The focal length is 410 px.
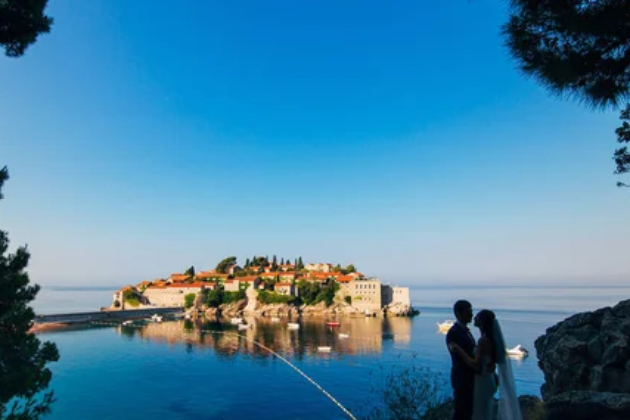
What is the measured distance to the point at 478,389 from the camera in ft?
15.8

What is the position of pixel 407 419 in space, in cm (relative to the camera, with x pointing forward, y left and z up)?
(623, -143, -327)

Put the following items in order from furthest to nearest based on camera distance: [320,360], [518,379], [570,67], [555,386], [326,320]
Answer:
1. [326,320]
2. [320,360]
3. [518,379]
4. [555,386]
5. [570,67]

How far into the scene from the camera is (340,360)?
31.2 metres

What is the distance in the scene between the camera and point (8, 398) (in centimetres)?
488

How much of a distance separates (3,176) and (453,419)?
22.7 ft

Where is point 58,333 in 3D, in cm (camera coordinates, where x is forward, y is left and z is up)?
(5021, 3321, -1610)

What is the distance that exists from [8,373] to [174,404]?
15.1 metres

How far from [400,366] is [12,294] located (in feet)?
80.1

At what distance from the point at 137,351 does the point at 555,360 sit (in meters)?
36.9

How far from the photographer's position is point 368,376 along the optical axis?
2410 centimetres

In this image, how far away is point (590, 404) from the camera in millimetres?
3542

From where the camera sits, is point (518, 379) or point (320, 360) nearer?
point (518, 379)

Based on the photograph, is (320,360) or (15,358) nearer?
(15,358)

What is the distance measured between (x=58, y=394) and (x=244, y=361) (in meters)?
13.3

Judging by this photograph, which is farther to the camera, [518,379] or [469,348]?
[518,379]

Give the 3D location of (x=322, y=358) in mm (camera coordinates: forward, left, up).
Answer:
(32032, -538, -11981)

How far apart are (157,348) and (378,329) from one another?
1213 inches

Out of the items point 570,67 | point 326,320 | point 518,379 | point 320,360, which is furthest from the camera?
point 326,320

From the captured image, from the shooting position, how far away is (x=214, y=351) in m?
36.6

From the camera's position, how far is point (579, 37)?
476 centimetres

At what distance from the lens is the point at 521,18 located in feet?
16.2

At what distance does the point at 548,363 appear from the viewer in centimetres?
776
